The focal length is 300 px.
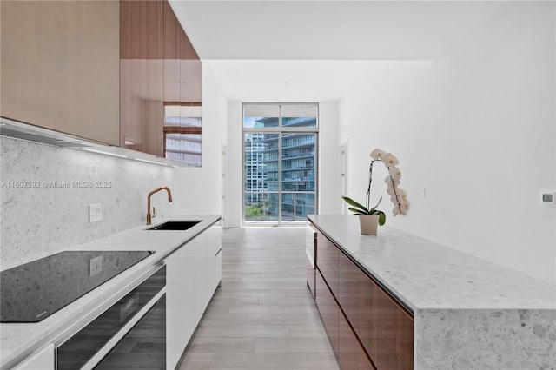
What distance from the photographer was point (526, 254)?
2.26 metres

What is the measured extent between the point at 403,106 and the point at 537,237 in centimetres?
258

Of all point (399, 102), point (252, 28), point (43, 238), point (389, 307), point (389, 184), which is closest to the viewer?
point (389, 307)

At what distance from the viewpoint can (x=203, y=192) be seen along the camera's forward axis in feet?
16.5

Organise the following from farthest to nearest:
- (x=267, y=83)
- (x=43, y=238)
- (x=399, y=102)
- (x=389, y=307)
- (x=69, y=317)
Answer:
(x=267, y=83) → (x=399, y=102) → (x=43, y=238) → (x=389, y=307) → (x=69, y=317)

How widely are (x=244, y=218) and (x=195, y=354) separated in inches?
237

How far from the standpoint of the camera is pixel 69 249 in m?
1.68

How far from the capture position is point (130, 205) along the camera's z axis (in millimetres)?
2445

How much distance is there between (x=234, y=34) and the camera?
268 centimetres

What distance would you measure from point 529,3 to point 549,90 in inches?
28.1

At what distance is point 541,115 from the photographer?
83.6 inches

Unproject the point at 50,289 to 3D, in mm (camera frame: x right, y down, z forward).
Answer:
(-792, 365, 1048)

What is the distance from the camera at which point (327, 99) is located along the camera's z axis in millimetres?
7789

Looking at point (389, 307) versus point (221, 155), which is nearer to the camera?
point (389, 307)

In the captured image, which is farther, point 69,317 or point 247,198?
point 247,198

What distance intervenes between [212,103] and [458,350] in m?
5.53

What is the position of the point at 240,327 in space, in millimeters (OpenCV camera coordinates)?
(-319, 1207, 2537)

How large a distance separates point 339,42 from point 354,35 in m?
0.20

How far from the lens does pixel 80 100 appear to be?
1.26 metres

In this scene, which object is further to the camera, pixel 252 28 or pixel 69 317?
pixel 252 28

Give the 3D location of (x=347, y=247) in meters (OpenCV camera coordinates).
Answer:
(0.39, 0.36, 1.72)

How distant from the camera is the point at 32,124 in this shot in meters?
1.01

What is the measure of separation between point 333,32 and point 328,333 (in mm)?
2483
